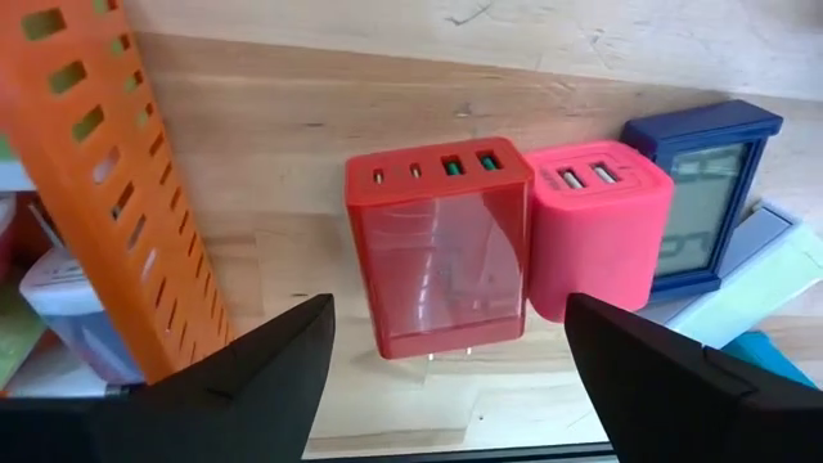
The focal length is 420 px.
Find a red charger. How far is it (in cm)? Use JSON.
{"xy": [437, 245], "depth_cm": 10.2}
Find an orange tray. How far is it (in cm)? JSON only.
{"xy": [109, 193], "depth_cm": 7.0}
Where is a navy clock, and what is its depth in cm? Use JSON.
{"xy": [701, 181], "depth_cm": 11.6}
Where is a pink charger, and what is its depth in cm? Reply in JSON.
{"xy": [601, 229], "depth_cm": 9.8}
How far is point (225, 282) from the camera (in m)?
0.129
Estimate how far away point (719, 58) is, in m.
0.106
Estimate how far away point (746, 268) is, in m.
0.136
